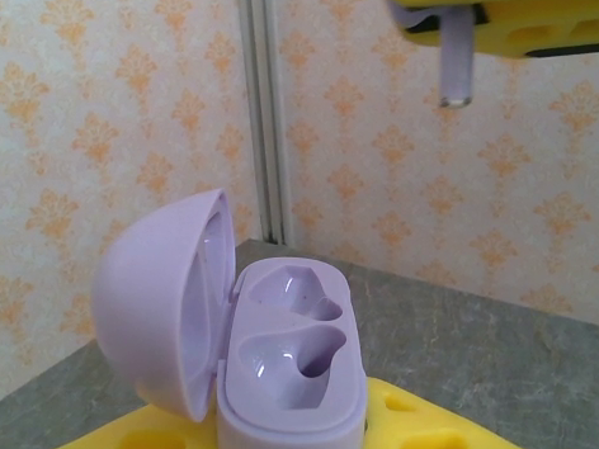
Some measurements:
Is pixel 504,166 further back in the scene than the purple earbud at pixel 457,61? Return a boolean.
Answer:
True
what depth is pixel 506,428 at
Answer:
42.9 cm
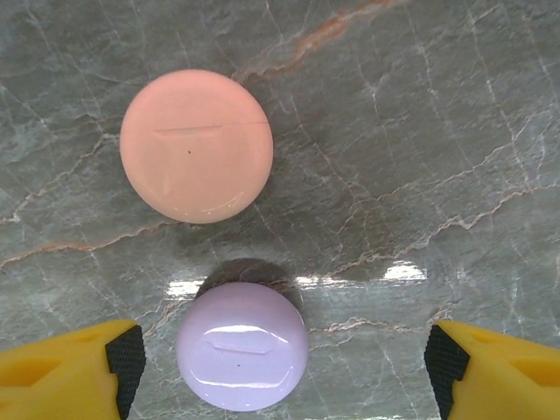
what depth is the round purple charging case at pixel 242,346 at
Answer:
12.2 cm
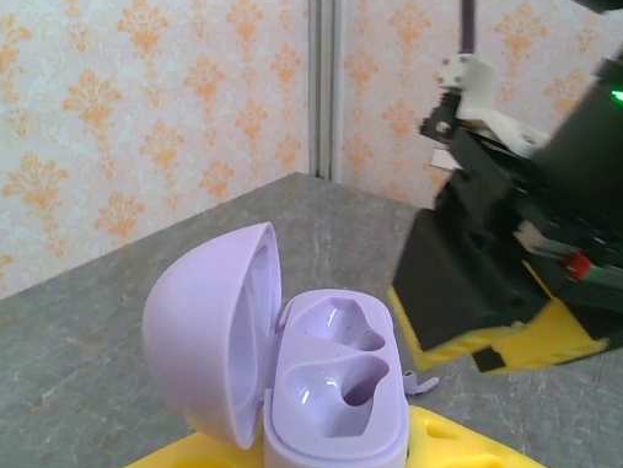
what depth is the purple charging case at pixel 338,420 at
Answer:
7.0 cm
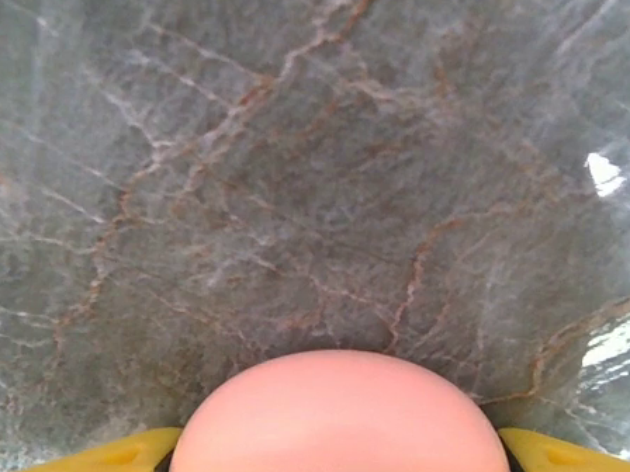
what depth is pixel 108,278 at
Answer:
7.6 cm
